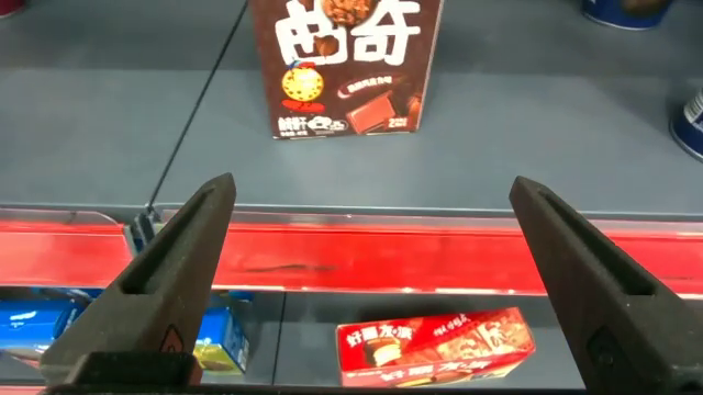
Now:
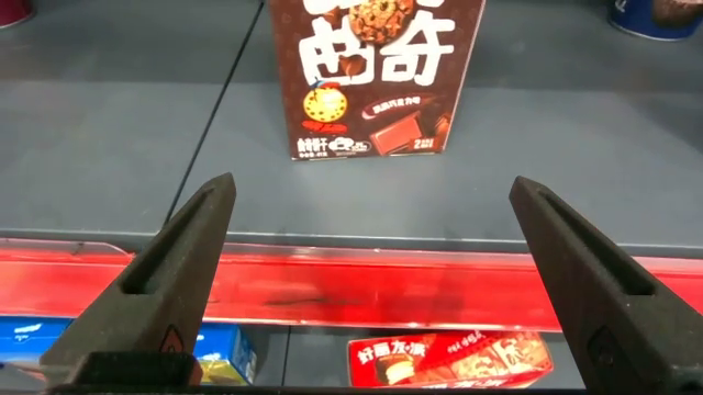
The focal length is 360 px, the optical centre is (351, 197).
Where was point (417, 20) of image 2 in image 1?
[384, 2]
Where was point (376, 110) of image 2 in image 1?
[350, 89]
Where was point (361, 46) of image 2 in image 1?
[334, 27]
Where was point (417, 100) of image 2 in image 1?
[389, 79]
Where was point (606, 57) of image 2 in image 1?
[577, 45]
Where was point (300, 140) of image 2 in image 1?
[281, 119]
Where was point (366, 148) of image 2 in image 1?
[343, 127]
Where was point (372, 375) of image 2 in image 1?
[361, 358]
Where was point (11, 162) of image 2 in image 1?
[6, 143]
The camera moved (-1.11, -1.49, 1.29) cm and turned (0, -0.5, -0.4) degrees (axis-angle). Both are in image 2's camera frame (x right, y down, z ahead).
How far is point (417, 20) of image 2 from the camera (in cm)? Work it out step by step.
In image 1: (384, 2)
Lens distortion: small
With the camera's turn undone = (384, 2) rotated by (0, 0.5, 0.4) degrees = (389, 2)
Disparity in x = 389 - 417 = -28 px
Pixels from centre = 389 - 351 = 38 px
Depth = (focal length · move right - pixels from centre · move ahead) / disparity = (360 · (-1.11) - 38 · 1.29) / (-28) = (-399.6 - 49.02) / (-28) = -448.62 / (-28) = 16.0 cm
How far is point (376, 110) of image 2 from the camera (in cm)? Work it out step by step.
In image 1: (350, 89)
Lens distortion: small
With the camera's turn undone = (350, 89) rotated by (0, 0.5, 0.4) degrees = (354, 89)
Disparity in x = 354 - 376 = -22 px
Pixels from centre = 354 - 351 = 3 px
Depth = (focal length · move right - pixels from centre · move ahead) / disparity = (360 · (-1.11) - 3 · 1.29) / (-22) = (-399.6 - 3.87) / (-22) = -403.47 / (-22) = 18.3 cm
